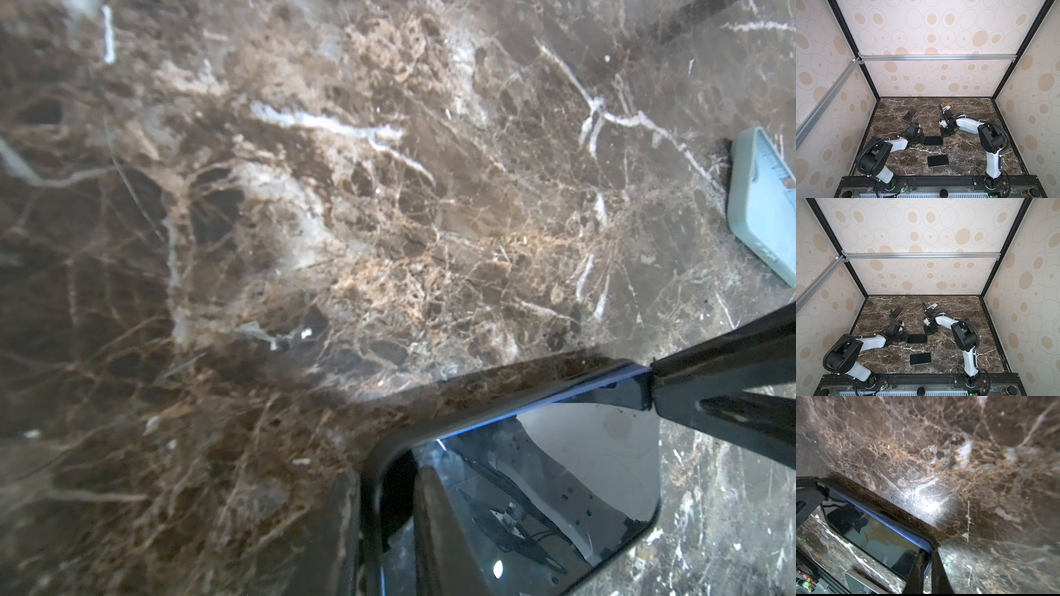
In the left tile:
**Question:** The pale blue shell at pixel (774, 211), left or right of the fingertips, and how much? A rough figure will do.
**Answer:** right 32 cm

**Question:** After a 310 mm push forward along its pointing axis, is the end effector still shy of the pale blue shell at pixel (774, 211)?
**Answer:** no

